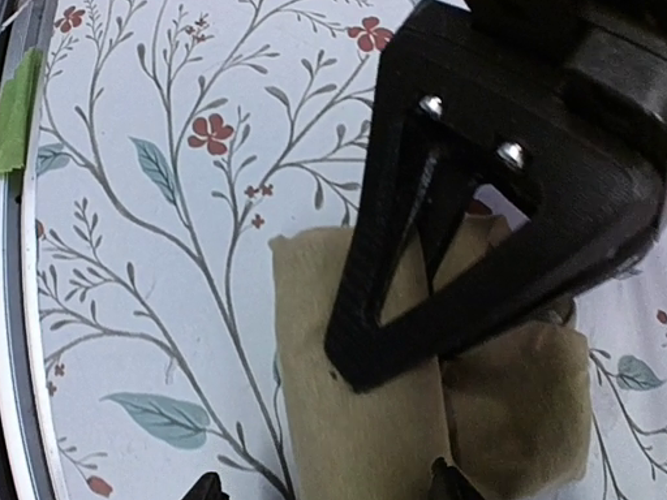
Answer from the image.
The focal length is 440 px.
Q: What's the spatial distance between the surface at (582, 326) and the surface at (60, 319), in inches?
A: About 7.2in
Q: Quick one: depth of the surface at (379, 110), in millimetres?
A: About 96mm
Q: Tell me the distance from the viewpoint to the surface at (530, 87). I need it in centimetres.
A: About 7.1cm
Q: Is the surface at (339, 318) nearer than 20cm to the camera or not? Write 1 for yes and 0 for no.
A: 1
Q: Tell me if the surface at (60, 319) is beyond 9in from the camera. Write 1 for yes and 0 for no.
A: 0
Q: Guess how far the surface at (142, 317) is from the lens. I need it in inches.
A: About 5.0in
